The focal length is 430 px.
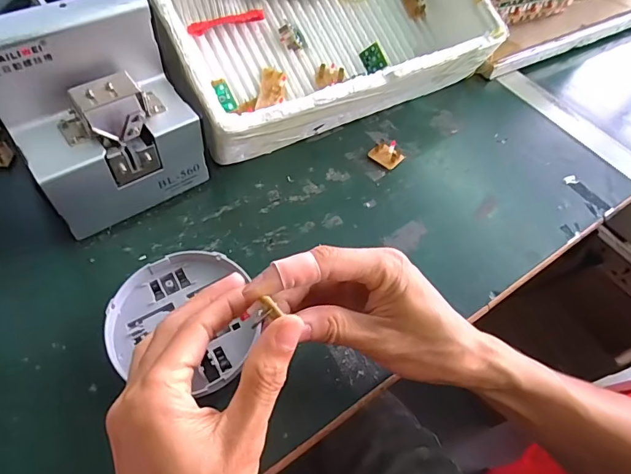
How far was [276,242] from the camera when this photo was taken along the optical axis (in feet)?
1.225

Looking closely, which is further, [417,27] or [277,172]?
[417,27]

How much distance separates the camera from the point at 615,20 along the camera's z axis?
58.3cm

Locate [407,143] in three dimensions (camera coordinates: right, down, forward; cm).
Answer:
(9.6, -9.8, 45.3)

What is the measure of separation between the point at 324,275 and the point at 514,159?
0.322m

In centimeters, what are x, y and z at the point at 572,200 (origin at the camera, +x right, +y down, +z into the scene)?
(25.6, -3.6, 43.0)

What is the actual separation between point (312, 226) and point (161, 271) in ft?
0.432

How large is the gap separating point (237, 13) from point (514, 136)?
1.027 feet

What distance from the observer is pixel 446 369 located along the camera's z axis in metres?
0.251

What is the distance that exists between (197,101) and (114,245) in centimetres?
13.7

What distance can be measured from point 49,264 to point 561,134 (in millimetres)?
513

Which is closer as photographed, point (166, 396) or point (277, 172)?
point (166, 396)

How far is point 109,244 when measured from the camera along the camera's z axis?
359 mm

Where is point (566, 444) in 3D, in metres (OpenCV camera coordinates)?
(0.168, 0.139, 0.289)

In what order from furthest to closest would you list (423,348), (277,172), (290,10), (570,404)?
(290,10)
(277,172)
(570,404)
(423,348)

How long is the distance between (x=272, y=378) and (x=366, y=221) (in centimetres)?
21.8

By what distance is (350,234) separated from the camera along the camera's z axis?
38.7 cm

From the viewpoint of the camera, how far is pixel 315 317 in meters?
0.240

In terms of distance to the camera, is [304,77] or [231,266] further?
[304,77]

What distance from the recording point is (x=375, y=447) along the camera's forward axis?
1.682 feet

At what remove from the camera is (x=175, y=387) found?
0.197 m

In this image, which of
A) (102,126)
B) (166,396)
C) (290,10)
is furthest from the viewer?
(290,10)

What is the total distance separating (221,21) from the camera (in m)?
0.419
